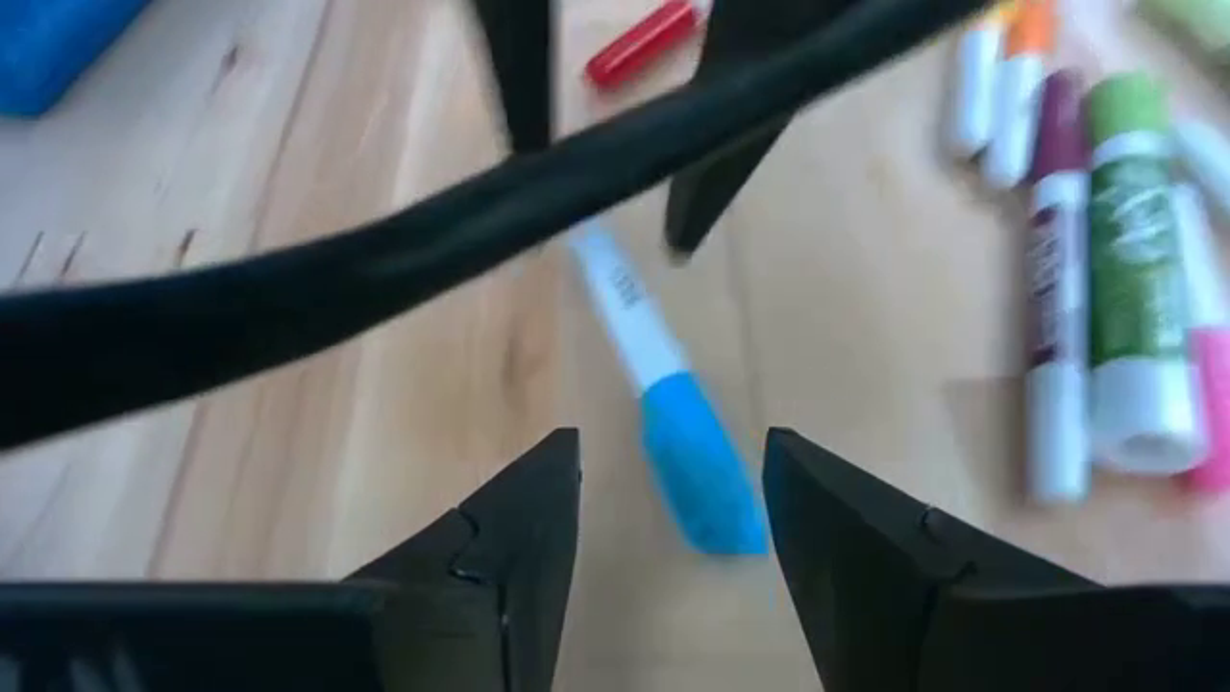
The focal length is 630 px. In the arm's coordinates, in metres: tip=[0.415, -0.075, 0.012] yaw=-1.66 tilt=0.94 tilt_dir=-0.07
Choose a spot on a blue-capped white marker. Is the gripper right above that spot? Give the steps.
Blue-capped white marker: at (664, 412)
Where the gripper would land: (673, 484)
Offset right in the picture ≈ -0.001 m
Offset up in the picture ≈ 0.015 m
Picture right, in the arm's axes = (cos(yaw), sin(yaw)) = (cos(-1.66), sin(-1.66)) = (-0.089, -0.996)
Picture up, in the arm's axes = (-sin(yaw), cos(yaw)) = (0.996, -0.089)
Move = offset right * picture right + offset up * picture up = -0.001 * (-0.089, -0.996) + 0.015 * (0.996, -0.089) = (0.015, 0.000) m
Goal = tip + move = (0.415, -0.075) + (0.015, 0.000) = (0.430, -0.075) m
Distance to move = sqrt(0.015^2 + 0.000^2) = 0.015 m
Lined up (within 0.02 m)? 0.015 < 0.02, so yes
